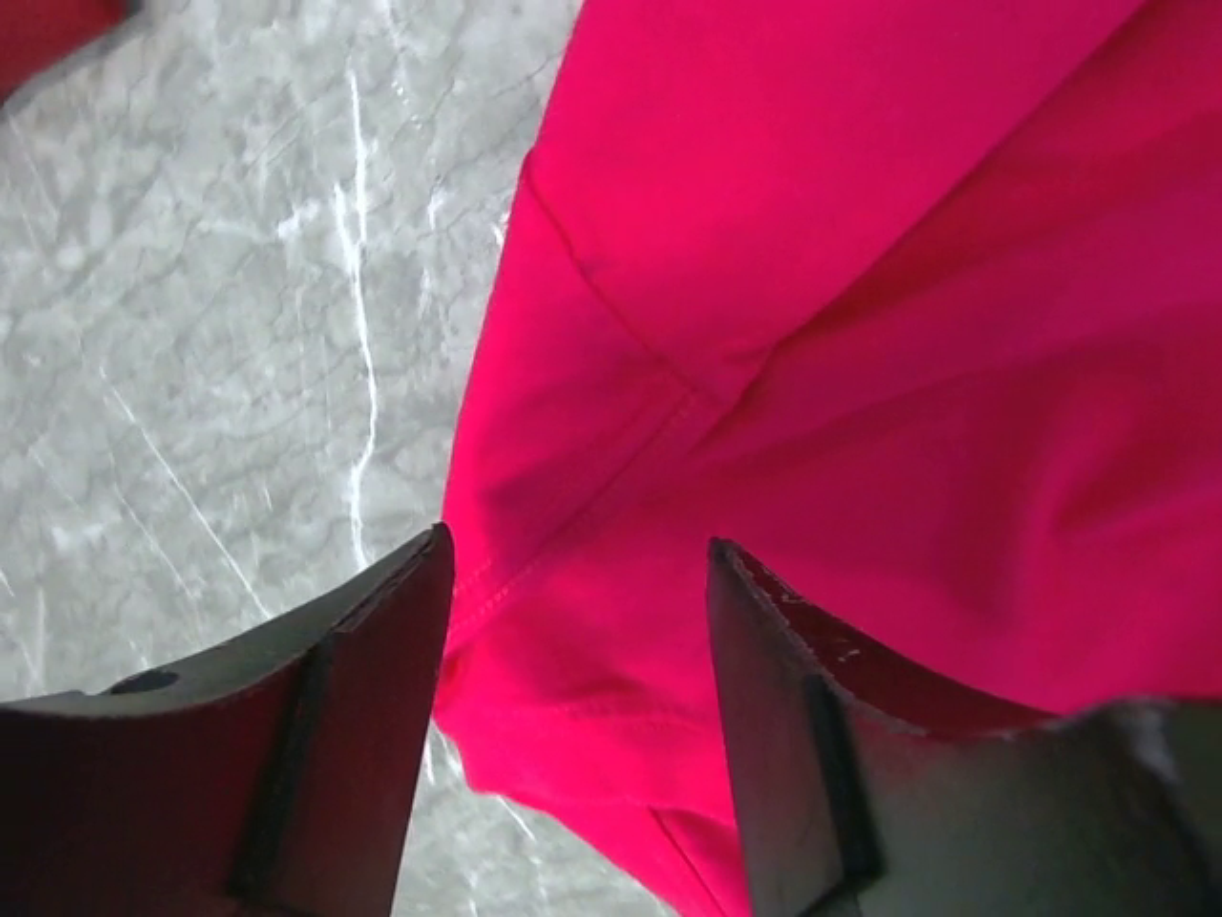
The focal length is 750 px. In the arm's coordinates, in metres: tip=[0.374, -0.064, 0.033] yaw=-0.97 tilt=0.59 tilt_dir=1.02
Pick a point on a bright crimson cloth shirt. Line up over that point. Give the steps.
Bright crimson cloth shirt: at (860, 291)
Spot straight below the gripper: (598, 525)
Error right in the picture ~ 0.048 m
Error up in the picture ~ 0.051 m
Picture right, in the arm's axes = (cos(yaw), sin(yaw)) = (cos(-0.97), sin(-0.97)) = (0.565, -0.825)
Picture up, in the arm's axes = (-sin(yaw), cos(yaw)) = (0.825, 0.565)
Move = error right * picture right + error up * picture up = 0.048 * (0.565, -0.825) + 0.051 * (0.825, 0.565) = (0.069, -0.011) m
Goal = tip + move = (0.374, -0.064) + (0.069, -0.011) = (0.443, -0.075) m
Distance to move = sqrt(0.069**2 + (-0.011)**2) = 0.070 m
Already lined up (within 0.02 m)? 0.070 >= 0.02, so no
